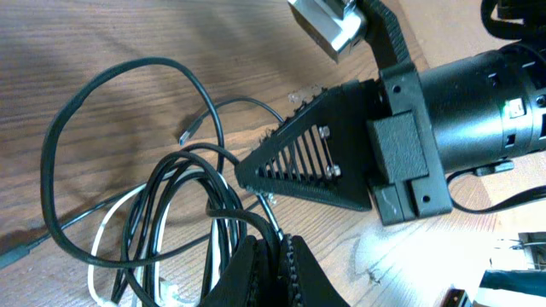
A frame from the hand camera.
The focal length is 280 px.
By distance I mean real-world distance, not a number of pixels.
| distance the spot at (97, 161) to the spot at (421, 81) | 25cm |
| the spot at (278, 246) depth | 9cm |
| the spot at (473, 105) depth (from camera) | 12cm |
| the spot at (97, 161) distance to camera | 24cm |
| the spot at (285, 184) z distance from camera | 16cm |
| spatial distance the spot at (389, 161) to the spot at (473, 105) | 5cm |
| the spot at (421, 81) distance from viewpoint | 13cm |
